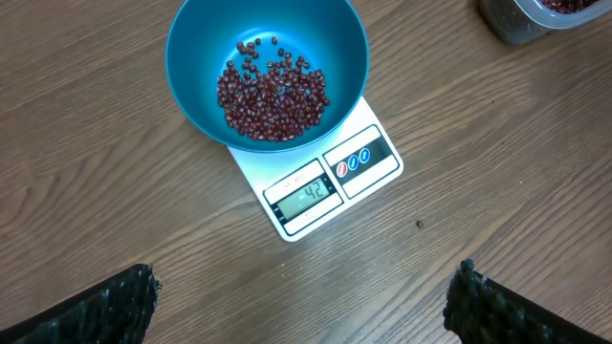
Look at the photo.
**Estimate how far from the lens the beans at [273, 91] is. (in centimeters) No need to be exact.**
31 centimeters

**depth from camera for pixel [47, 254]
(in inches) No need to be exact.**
12 inches

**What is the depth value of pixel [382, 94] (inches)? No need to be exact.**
14 inches

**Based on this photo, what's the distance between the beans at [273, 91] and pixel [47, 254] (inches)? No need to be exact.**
11 inches

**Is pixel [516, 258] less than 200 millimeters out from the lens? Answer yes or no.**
no

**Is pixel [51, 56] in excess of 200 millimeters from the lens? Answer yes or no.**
yes

